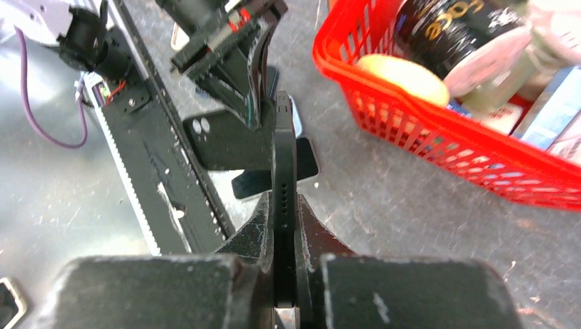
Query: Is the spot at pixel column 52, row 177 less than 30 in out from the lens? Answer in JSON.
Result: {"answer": true}
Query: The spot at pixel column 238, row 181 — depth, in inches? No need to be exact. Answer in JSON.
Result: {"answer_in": 19}
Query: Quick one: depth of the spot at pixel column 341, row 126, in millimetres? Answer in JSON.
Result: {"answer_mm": 478}
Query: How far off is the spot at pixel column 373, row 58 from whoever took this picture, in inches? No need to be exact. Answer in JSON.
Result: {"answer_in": 12}
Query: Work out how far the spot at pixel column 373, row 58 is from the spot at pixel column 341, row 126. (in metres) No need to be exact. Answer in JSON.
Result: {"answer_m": 0.19}
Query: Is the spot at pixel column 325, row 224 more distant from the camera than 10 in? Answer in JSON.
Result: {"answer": true}
